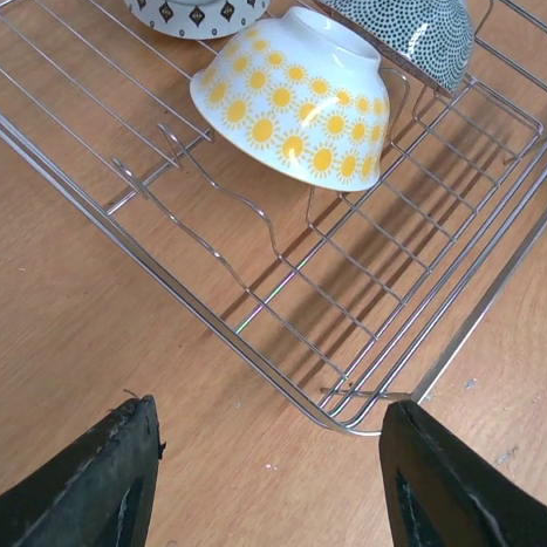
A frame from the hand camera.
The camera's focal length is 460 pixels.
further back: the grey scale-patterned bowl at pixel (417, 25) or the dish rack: the dish rack
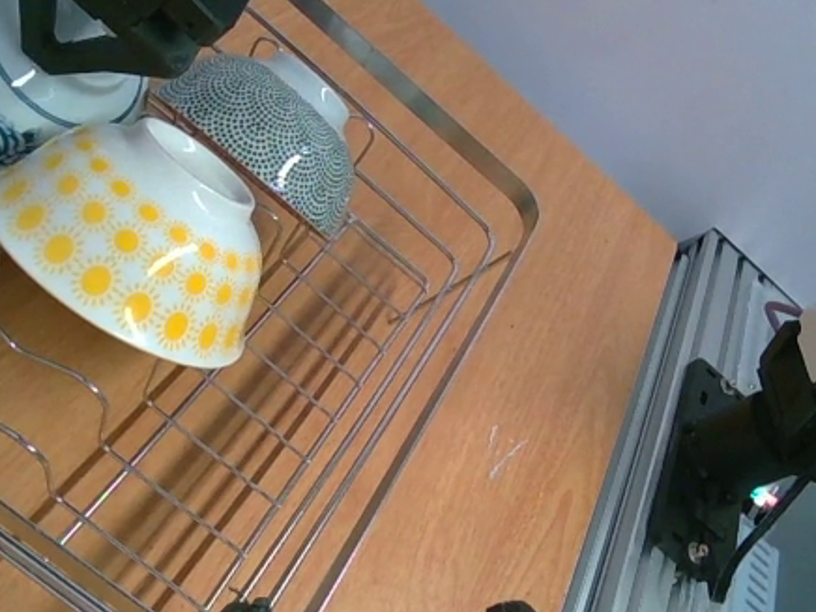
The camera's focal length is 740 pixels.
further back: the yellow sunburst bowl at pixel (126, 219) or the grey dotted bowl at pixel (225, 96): the grey dotted bowl
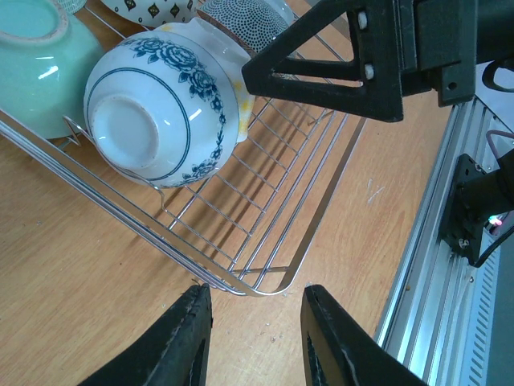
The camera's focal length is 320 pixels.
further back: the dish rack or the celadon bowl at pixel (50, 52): the dish rack
